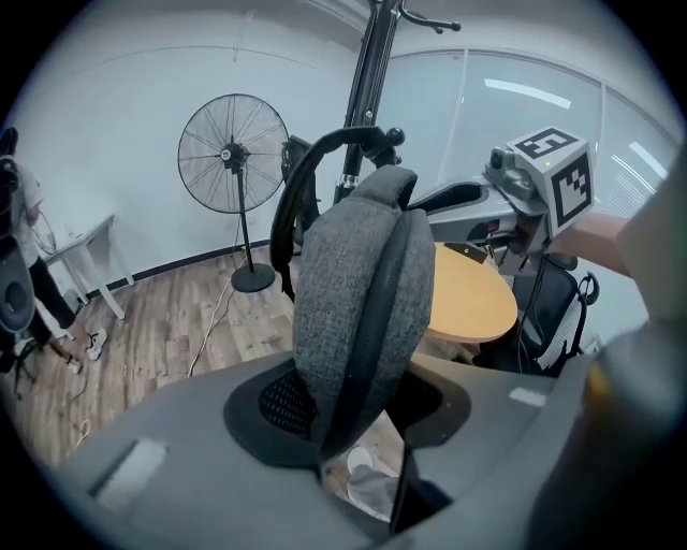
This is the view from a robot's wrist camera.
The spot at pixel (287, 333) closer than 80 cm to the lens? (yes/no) no
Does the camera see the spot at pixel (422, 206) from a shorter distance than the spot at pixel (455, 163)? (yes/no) yes
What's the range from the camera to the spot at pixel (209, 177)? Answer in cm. 76.8 cm or so.
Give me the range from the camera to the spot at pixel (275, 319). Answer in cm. Roughly 108.3 cm.
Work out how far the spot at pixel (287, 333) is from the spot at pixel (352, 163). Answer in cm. Around 105.7 cm, point to point.
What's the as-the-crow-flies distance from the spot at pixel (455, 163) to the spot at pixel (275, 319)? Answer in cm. Estimated: 179.5 cm.
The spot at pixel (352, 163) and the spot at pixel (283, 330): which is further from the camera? the spot at pixel (283, 330)
